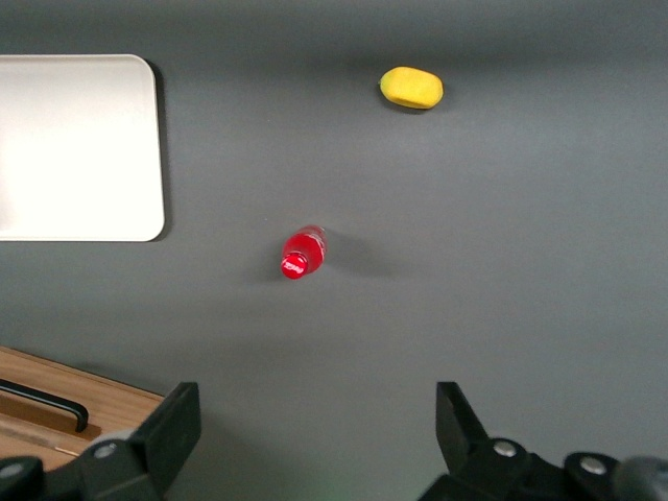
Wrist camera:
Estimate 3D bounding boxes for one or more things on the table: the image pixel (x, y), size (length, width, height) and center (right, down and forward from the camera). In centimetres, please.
- red bottle: [304, 253]; [4.3, 4.2, 17.7]; [-3.4, -0.4, 52.1] cm

